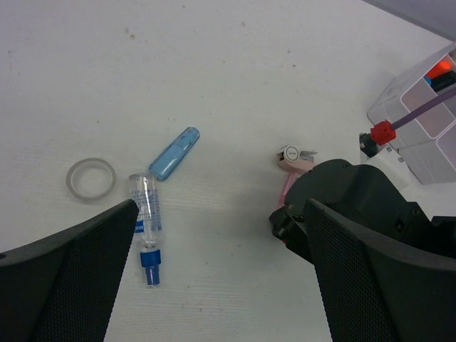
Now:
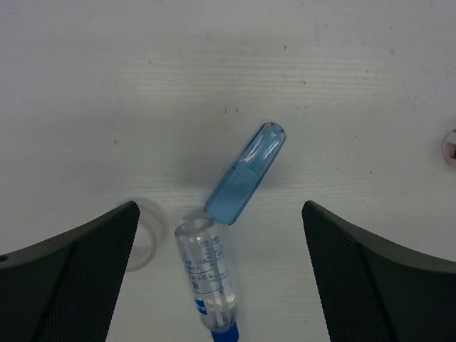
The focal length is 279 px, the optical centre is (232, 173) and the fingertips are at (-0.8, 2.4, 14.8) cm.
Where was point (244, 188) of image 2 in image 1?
[175, 157]
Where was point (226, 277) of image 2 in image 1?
[157, 214]
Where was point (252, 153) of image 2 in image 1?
[181, 140]
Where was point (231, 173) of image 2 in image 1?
[168, 149]
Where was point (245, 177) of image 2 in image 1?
[176, 151]
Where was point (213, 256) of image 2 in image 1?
[152, 195]
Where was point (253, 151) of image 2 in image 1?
[182, 139]
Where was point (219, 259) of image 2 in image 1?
[155, 199]
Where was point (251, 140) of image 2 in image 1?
[181, 133]
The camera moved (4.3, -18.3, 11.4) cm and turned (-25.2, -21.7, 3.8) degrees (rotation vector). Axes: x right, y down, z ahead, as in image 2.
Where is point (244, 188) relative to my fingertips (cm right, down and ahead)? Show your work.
Match in image 1: (175, 157)
Lens distortion: small
Corrected for the turn = (175, 157) rotated by (25.2, 21.7, -3.8) degrees = (278, 21)
Shift in y = 21 − 188 = -167 px
Pixels from centre = 21 − 173 = -152 px
Depth = (focal length × move down − pixels from centre × move ahead) / shift = (279 × (-18.3) − (-152) × 11.4) / (-167) = (-5105.7 − (-1732.8)) / (-167) = -3372.9 / (-167) = 20.2 cm
Right of the camera = (x − centre x) × depth / focal length = (244 − 232) × 20.2 / 279 = 0.9 cm
Down from the camera = (y − centre y) × depth / focal length = (188 − 173) × 20.2 / 279 = 1.1 cm
From the fingertips = (right, down, depth) − fingertips = (0.9, 1.1, 20.2) − (-0.8, 2.4, 14.8) = (1.7, -1.3, 5.4) cm
If I closed now, would that point be between the fingertips? no
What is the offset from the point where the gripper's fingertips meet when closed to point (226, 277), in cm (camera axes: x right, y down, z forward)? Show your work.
Match in image 1: (157, 214)
Lens distortion: small
Corrected for the turn = (157, 214) rotated by (25.2, 21.7, -3.8) degrees = (264, 89)
Shift in y = 89 − 277 = -188 px
Pixels from centre = 89 − 173 = -84 px
Depth = (focal length × move down − pixels from centre × move ahead) / shift = (279 × (-18.3) − (-84) × 11.4) / (-188) = (-5105.7 − (-957.6)) / (-188) = -4148.1 / (-188) = 22.1 cm
Right of the camera = (x − centre x) × depth / focal length = (226 − 232) × 22.1 / 279 = -0.5 cm
Down from the camera = (y − centre y) × depth / focal length = (277 − 173) × 22.1 / 279 = 8.2 cm
From the fingertips = (right, down, depth) − fingertips = (-0.5, 8.2, 22.1) − (-0.8, 2.4, 14.8) = (0.3, 5.8, 7.3) cm
If I closed now, would that point be between the fingertips? no
